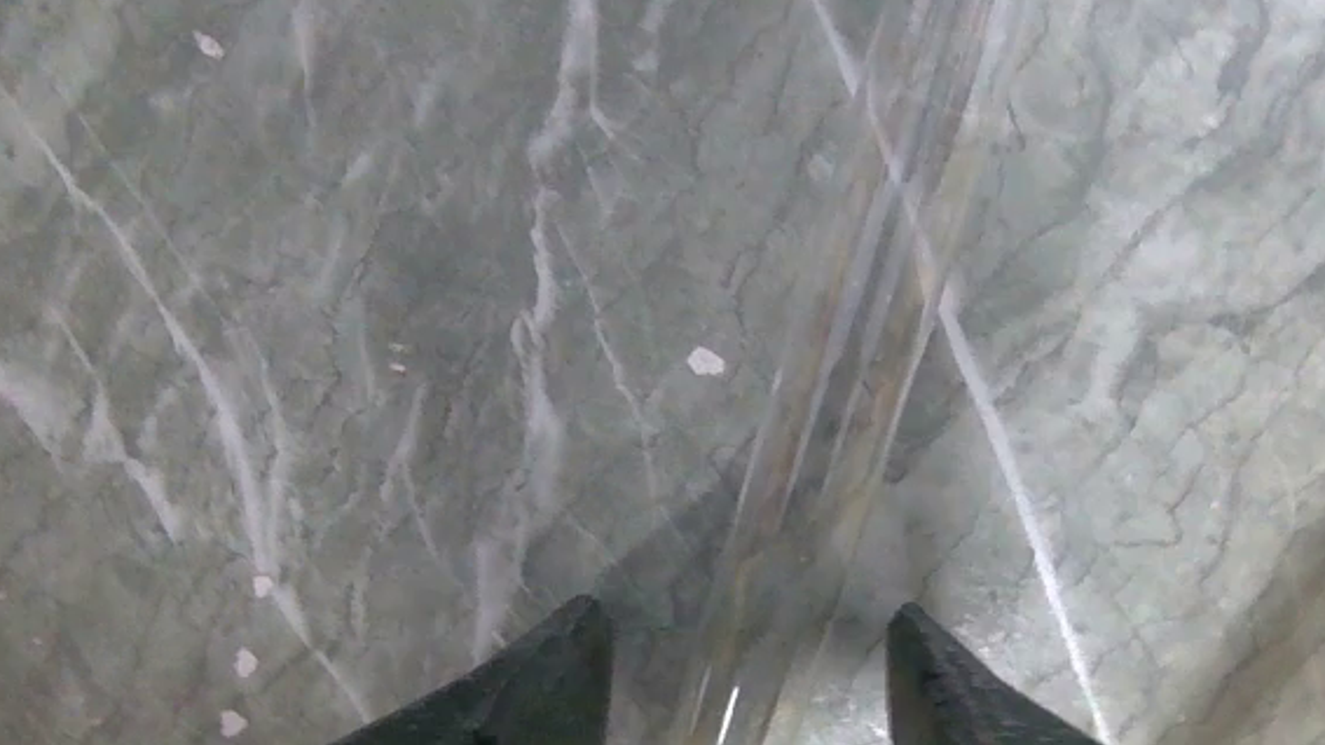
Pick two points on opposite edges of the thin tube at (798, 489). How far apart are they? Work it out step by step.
Real size ≈ 1.8 cm
Endpoints: (746, 473), (867, 510)
Apparent size = √((867 - 746)² + (510 - 473)²) = 127 px
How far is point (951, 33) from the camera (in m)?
0.130
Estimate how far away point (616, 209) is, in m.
0.136
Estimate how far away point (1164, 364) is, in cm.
14.3
